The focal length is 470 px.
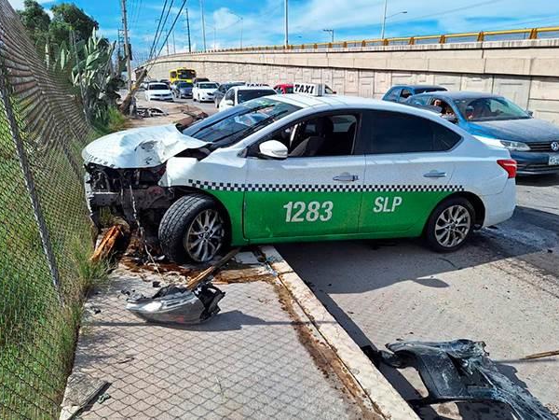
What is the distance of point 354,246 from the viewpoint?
227 inches

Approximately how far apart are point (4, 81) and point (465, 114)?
905 cm

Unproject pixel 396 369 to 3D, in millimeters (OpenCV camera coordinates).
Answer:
(863, 1173, 3463)

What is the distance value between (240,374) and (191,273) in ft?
5.14

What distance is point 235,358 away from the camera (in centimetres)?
308

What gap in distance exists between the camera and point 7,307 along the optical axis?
3.10 metres

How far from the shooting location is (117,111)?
19.9 meters

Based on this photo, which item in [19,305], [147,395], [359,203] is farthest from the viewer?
[359,203]

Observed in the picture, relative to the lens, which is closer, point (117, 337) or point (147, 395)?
point (147, 395)

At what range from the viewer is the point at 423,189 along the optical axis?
16.9 ft

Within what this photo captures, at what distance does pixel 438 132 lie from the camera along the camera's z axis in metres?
5.32

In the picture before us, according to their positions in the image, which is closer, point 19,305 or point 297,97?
point 19,305

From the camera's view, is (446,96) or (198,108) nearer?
(446,96)

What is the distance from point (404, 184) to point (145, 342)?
3157 mm

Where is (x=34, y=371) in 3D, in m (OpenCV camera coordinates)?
(-1.43, 0.95, 2.70)

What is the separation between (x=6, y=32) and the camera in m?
4.35

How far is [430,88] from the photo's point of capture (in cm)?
1506

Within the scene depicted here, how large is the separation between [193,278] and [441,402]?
7.53 feet

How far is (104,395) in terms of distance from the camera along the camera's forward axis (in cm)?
264

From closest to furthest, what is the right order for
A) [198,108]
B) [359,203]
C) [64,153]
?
[359,203] → [64,153] → [198,108]

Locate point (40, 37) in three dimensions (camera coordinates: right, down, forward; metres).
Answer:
(-5.83, -4.19, 11.24)

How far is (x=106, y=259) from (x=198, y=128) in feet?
5.89

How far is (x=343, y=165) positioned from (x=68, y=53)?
11229 mm
